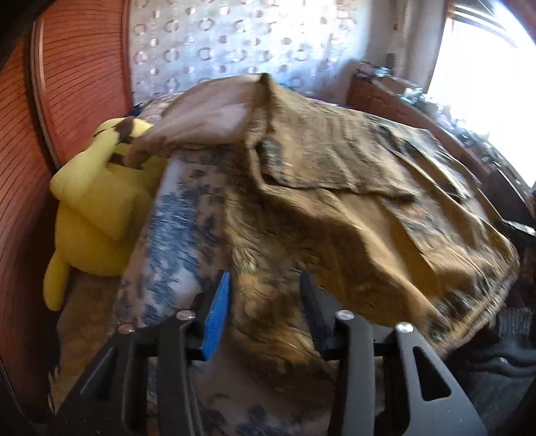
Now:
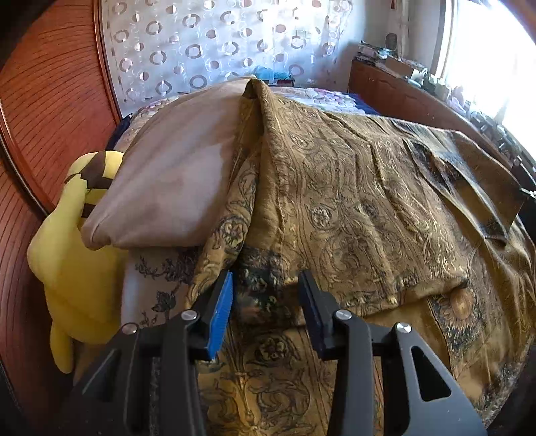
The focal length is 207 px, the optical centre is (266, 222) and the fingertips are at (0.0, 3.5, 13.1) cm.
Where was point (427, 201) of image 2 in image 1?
[381, 154]
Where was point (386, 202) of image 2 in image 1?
[346, 146]
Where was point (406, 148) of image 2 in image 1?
[369, 126]
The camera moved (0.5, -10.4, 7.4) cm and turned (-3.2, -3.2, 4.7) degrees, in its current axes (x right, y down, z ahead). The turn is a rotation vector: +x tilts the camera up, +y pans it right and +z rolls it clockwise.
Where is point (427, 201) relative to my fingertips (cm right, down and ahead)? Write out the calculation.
Same point in image 1: (381, 154)
Lens distortion: too large to triangulate
Depth ≈ 16.2 cm
Right of the camera ≈ 16.5 cm
Down from the camera ≈ -2.1 cm
From the fingertips = (right, down, depth) - fingertips = (16.5, -2.1, 16.2) - (0.0, 3.5, 13.1) = (16.5, -5.6, 3.1) cm
Between the fingers? no
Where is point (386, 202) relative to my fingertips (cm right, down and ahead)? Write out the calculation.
Same point in image 1: (346, 146)
Lens distortion: too large to triangulate
Depth ≈ 15.6 cm
Right of the camera ≈ 10.4 cm
Down from the camera ≈ -1.7 cm
From the fingertips = (right, down, depth) - fingertips = (10.4, -1.7, 15.6) - (0.0, 3.5, 13.1) = (10.4, -5.2, 2.5) cm
Between the fingers? no
